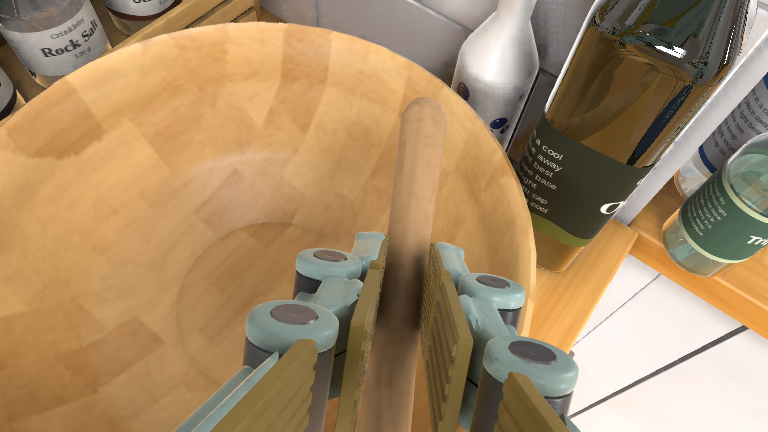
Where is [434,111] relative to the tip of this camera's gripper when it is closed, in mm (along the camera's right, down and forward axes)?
(16, -78, 56)

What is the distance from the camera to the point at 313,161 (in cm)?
44.4

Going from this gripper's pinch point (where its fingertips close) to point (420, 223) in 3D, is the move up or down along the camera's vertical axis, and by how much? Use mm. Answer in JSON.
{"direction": "up", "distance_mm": 26}

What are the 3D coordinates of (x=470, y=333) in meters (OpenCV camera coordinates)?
(0.021, 0.028, 0.131)

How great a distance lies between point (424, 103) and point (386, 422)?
0.470 ft

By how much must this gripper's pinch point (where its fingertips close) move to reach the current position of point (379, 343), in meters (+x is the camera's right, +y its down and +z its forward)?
(-0.009, 0.019, 0.005)

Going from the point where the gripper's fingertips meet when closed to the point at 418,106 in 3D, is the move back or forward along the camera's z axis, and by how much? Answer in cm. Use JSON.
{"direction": "forward", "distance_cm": 5.7}

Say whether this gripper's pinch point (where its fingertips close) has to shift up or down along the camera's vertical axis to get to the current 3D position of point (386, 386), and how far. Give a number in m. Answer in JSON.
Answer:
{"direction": "down", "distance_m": 0.032}

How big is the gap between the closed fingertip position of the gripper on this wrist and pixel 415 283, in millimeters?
18

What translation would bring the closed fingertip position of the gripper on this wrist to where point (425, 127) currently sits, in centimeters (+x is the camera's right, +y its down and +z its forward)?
(1.2, -7.0, 5.0)

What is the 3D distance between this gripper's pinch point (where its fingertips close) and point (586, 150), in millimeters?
179

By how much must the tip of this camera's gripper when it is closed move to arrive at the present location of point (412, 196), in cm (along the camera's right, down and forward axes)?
(0.5, -3.7, 3.4)

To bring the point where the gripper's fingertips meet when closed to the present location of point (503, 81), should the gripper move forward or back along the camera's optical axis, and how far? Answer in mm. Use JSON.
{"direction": "forward", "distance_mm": 167}

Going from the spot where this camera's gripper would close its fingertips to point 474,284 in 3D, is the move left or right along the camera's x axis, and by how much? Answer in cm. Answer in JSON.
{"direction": "right", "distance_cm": 2.1}

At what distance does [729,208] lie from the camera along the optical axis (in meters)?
0.382

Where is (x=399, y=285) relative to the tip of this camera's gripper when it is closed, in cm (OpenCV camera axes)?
(-0.1, -0.2, 1.5)

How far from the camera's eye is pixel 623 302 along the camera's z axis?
585 millimetres

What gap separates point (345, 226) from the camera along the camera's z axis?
433mm
